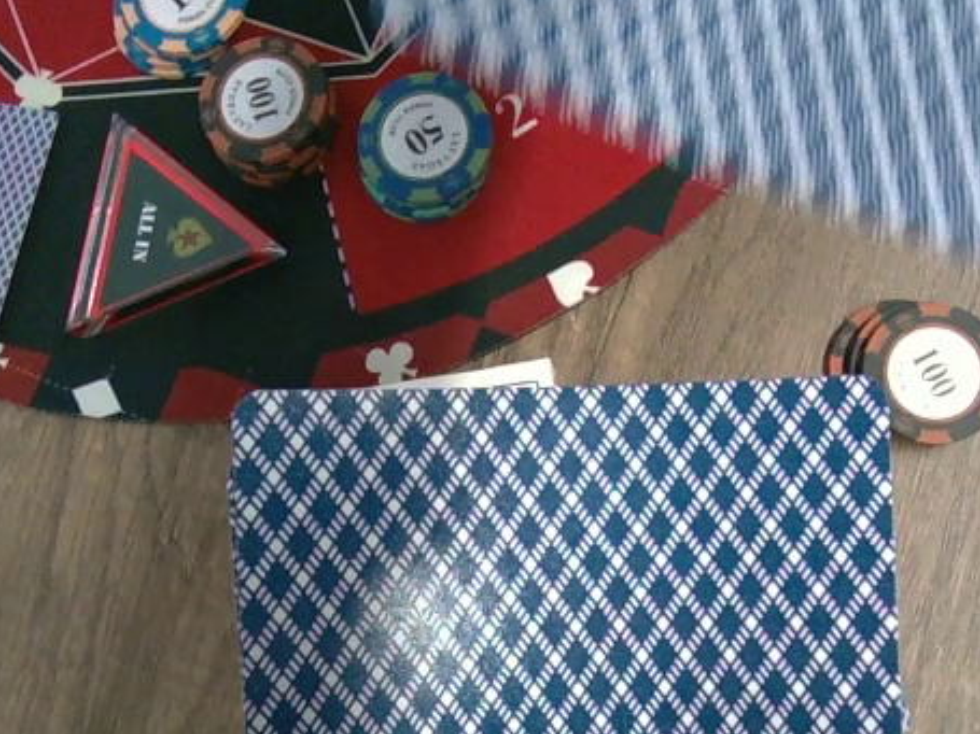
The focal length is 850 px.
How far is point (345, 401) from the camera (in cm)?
7.6
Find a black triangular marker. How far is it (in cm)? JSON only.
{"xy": [166, 237], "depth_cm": 25.9}
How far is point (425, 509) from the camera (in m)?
0.076
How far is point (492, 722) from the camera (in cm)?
7.7
